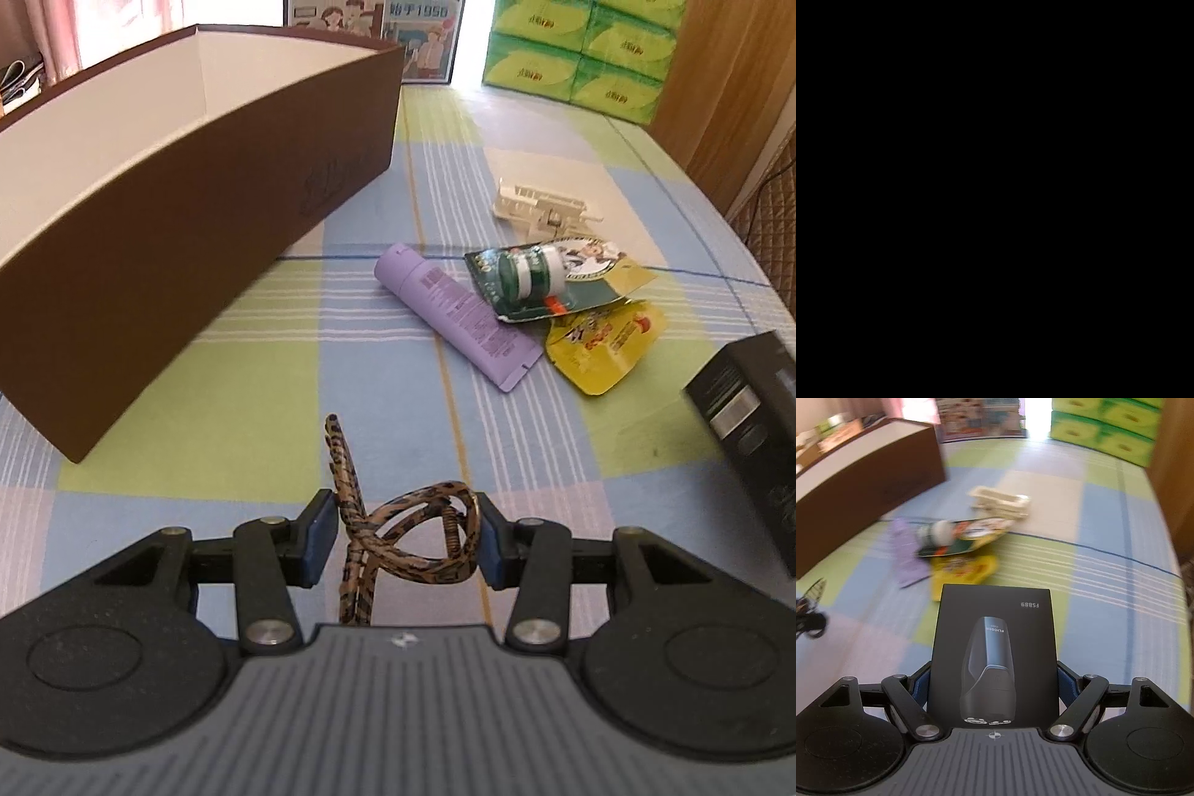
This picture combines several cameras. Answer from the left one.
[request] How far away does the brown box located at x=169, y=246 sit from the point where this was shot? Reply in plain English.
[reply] Close to 192 millimeters.
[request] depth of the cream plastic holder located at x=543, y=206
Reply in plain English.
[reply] About 309 millimeters from the camera.
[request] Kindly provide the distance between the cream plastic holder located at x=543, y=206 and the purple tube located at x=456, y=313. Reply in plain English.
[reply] 130 millimeters
